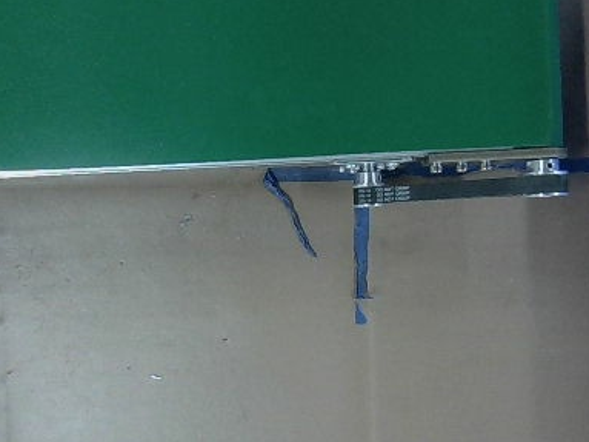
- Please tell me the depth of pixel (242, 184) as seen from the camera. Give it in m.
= 0.482
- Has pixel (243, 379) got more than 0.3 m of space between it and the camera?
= yes
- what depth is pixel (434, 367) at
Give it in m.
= 0.477
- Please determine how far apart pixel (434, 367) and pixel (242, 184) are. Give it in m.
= 0.179
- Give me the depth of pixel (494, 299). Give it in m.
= 0.476
